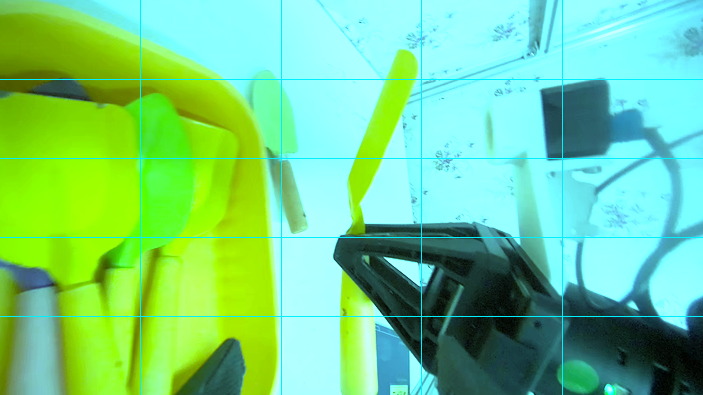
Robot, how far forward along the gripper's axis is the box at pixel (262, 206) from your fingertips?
Roughly 0.142 m
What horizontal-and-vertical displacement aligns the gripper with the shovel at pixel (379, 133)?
0.016 m right, 0.049 m up
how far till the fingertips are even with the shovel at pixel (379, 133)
Roughly 0.078 m
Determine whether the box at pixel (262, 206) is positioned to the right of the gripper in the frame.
Nope
